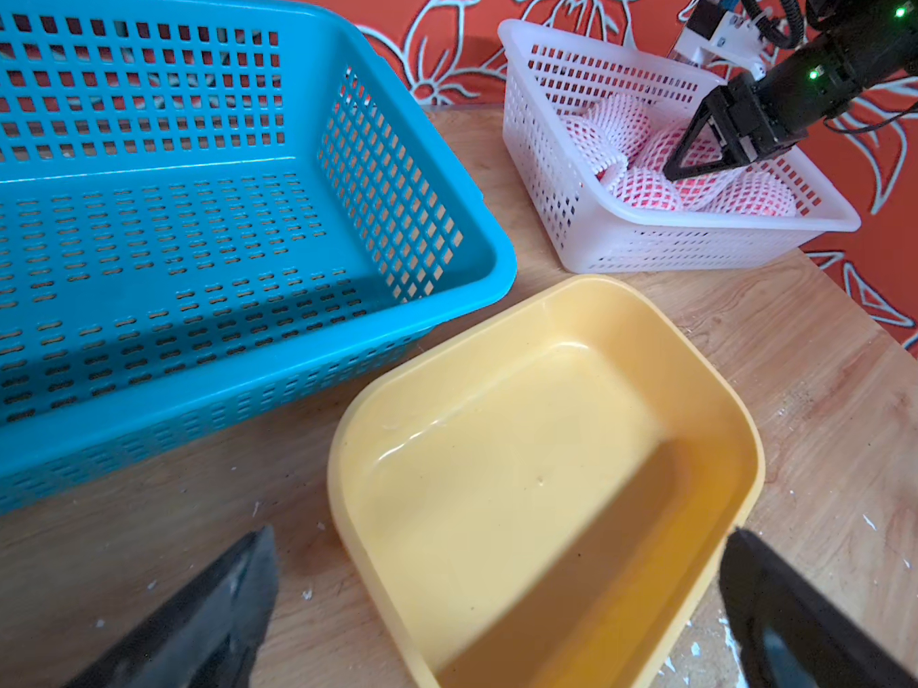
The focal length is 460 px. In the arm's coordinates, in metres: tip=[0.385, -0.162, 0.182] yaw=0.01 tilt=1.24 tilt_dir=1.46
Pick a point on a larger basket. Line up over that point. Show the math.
Larger basket: pixel (154, 182)
Going straight down, the gripper lands at: (409, 635)
Offset right in the image ≈ -0.200 m
Offset up in the image ≈ 0.239 m
Image right, in the arm's axes = (cos(yaw), sin(yaw)) = (cos(0.01), sin(0.01)) = (1.000, 0.010)
Image up, in the arm's axes = (-sin(yaw), cos(yaw)) = (-0.010, 1.000)
Move = offset right × image right + offset up × image up = -0.200 × (1.000, 0.010) + 0.239 × (-0.010, 1.000) = (-0.202, 0.237) m
New position = tip + move = (0.385, -0.162) + (-0.202, 0.237) = (0.183, 0.075) m
Length of the move = √((-0.202)² + 0.237²) = 0.311 m
Already lined up (within 0.02 m)? 0.311 ≥ 0.02, so no
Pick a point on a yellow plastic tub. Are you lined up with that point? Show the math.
Yellow plastic tub: pixel (547, 462)
Going straight down, the gripper lands at: (409, 635)
Offset right in the image ≈ 0.087 m
Offset up in the image ≈ 0.099 m
Image right, in the arm's axes = (cos(yaw), sin(yaw)) = (cos(0.01), sin(0.01)) = (1.000, 0.010)
Image up, in the arm's axes = (-sin(yaw), cos(yaw)) = (-0.010, 1.000)
Move = offset right × image right + offset up × image up = 0.087 × (1.000, 0.010) + 0.099 × (-0.010, 1.000) = (0.086, 0.100) m
New position = tip + move = (0.385, -0.162) + (0.086, 0.100) = (0.471, -0.062) m
Length of the move = √(0.086² + 0.100²) = 0.132 m
Lined up (within 0.02 m)? 0.132 ≥ 0.02, so no
